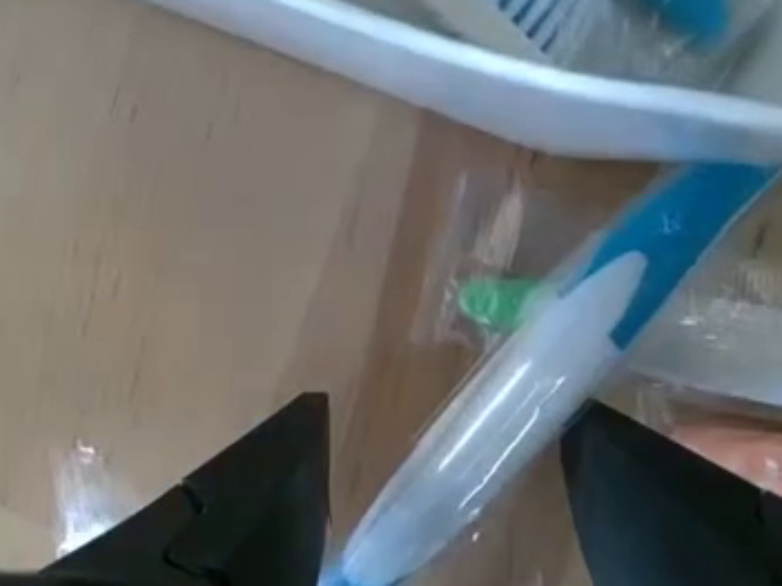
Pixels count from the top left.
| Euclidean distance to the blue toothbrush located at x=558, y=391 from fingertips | 0.02 meters |
